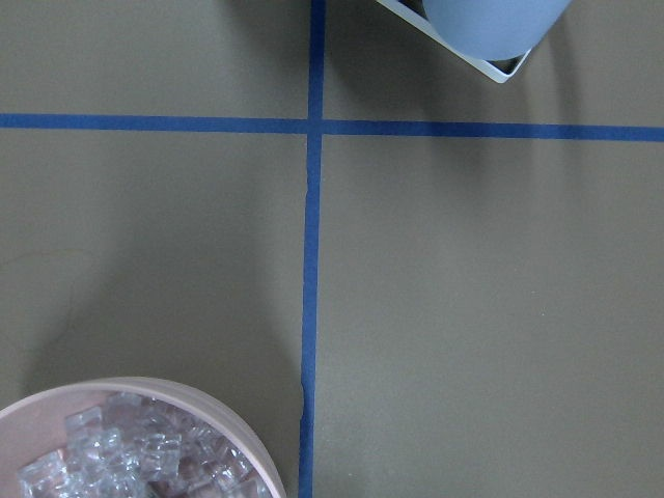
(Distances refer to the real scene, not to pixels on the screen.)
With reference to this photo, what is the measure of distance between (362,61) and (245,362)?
0.748 ft

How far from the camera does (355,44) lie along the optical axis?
334mm

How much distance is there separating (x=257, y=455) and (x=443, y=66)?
276 mm

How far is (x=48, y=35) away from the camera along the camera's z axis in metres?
0.336

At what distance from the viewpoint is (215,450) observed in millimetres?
312

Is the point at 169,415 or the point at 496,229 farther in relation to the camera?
the point at 496,229

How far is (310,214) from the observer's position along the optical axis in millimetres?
339

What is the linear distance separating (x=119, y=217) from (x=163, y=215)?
0.031 meters

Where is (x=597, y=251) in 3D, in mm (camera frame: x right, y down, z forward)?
(186, 3, 338)

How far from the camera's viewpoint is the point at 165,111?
33.7cm

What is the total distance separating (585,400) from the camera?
342 millimetres

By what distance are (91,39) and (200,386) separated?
257 mm

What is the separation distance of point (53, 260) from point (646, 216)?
421 mm

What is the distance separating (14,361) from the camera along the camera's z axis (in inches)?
13.54

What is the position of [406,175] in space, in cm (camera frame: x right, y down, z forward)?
(5.1, -5.0, 33.8)

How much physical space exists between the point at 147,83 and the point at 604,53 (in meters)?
0.320

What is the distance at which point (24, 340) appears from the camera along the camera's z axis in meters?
0.343

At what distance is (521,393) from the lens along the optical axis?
0.343 metres

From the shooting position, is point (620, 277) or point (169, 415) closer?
point (169, 415)

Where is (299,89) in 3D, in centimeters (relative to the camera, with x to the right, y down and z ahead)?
(-2.4, -11.0, 33.6)
